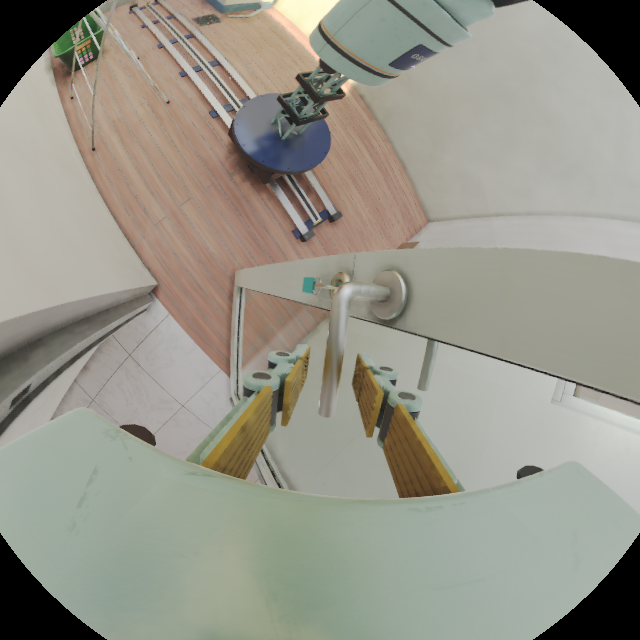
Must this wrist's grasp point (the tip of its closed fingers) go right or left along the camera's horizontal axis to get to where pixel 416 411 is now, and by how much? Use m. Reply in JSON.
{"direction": "right", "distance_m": 0.042}

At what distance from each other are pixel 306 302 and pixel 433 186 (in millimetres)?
1726

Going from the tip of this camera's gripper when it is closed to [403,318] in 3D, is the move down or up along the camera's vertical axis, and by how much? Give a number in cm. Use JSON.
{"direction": "up", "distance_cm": 4.8}

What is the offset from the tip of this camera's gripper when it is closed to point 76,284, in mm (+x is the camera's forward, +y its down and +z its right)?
(42, -108, -430)

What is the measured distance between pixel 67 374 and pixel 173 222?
0.84 meters

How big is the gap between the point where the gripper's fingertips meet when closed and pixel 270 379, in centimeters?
8.3

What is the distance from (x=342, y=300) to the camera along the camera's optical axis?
0.18 metres

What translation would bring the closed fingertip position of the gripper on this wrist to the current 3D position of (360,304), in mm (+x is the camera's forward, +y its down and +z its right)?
(59, -63, 35)

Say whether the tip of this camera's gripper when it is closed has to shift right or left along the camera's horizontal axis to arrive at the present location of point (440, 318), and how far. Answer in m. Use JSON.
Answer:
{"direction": "right", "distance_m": 0.085}

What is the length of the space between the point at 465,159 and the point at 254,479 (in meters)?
2.68

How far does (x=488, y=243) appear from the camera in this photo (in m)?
1.03

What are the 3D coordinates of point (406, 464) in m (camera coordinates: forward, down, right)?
(0.082, 0.062, 0.037)

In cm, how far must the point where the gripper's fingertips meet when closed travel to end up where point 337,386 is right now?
1.2

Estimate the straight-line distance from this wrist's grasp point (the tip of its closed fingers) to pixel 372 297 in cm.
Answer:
7.5

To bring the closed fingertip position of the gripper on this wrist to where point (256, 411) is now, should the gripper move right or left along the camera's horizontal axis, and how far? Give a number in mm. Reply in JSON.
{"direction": "left", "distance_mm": 37}

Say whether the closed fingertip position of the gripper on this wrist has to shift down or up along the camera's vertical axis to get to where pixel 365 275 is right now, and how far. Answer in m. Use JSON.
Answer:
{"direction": "up", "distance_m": 0.095}

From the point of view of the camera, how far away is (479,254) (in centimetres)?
13.4

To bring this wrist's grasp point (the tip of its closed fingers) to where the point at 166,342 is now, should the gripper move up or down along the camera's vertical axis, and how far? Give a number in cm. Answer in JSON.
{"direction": "down", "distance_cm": 6.6}

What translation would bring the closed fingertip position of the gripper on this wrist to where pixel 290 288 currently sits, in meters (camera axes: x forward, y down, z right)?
(0.239, -0.106, -0.066)

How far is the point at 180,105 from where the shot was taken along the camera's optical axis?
0.71 meters
